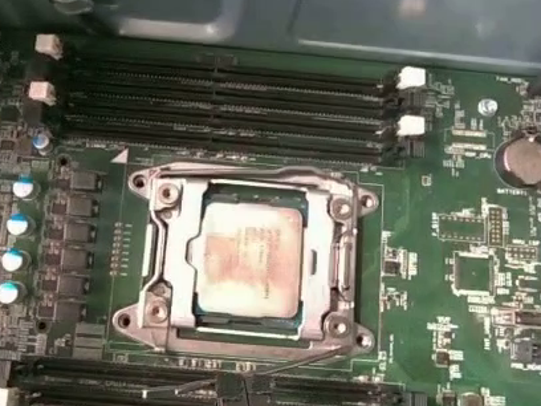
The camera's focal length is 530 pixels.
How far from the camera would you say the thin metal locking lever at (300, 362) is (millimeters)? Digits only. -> 208
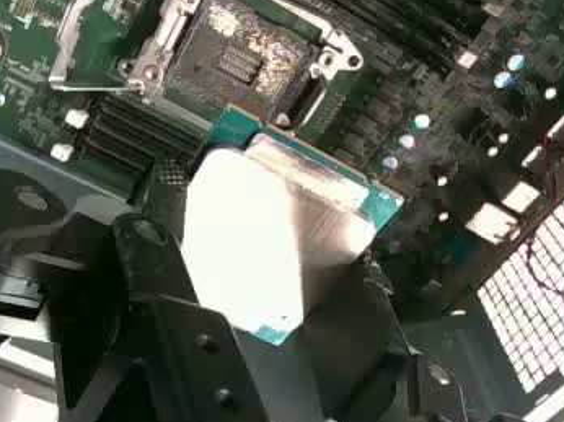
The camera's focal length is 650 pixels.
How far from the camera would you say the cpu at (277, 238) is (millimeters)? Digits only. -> 146
